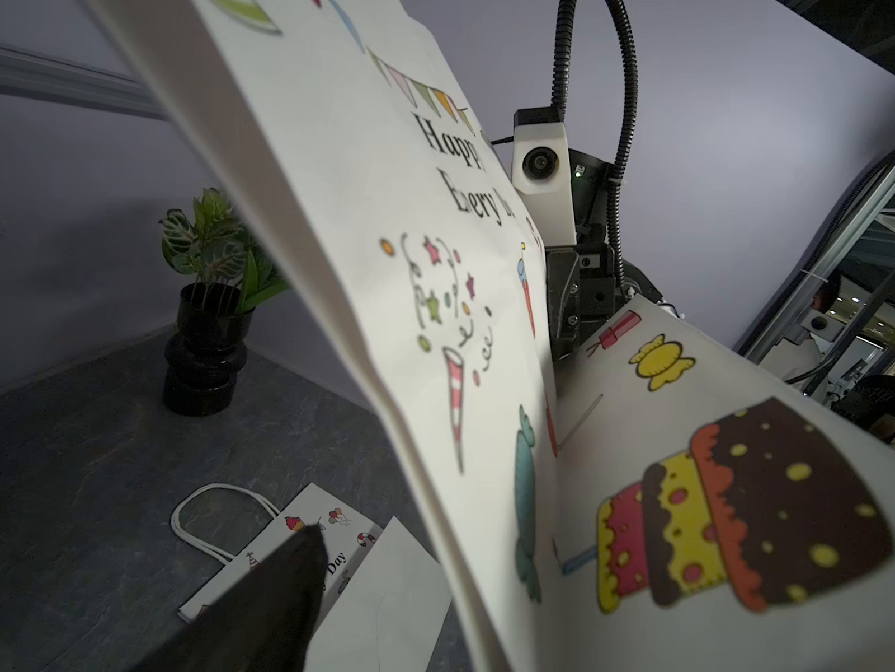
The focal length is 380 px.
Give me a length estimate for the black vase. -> About 196 mm.
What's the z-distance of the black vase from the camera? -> 563 mm, roughly.
